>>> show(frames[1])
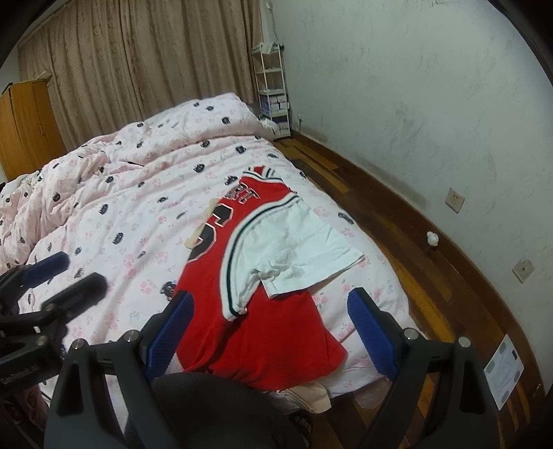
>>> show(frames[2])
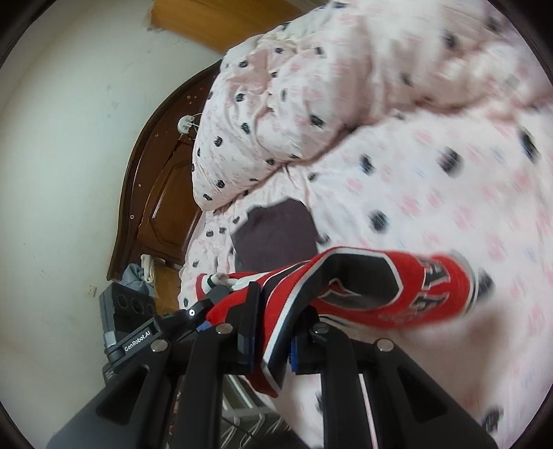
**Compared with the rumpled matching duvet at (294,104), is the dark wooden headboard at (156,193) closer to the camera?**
No

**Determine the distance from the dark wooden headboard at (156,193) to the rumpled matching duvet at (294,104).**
Approximately 1082 mm

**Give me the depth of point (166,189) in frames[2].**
Approximately 1176 mm

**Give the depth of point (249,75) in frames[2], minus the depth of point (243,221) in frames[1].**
219 mm

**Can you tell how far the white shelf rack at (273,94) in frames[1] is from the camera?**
Approximately 1750 mm

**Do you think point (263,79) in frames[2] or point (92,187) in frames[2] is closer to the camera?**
Point (263,79) in frames[2]

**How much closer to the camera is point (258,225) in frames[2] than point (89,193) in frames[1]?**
98 mm

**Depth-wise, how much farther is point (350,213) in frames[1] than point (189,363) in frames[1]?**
Approximately 912 mm

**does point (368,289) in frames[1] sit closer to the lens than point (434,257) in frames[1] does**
Yes

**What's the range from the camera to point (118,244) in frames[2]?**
Approximately 1100 mm

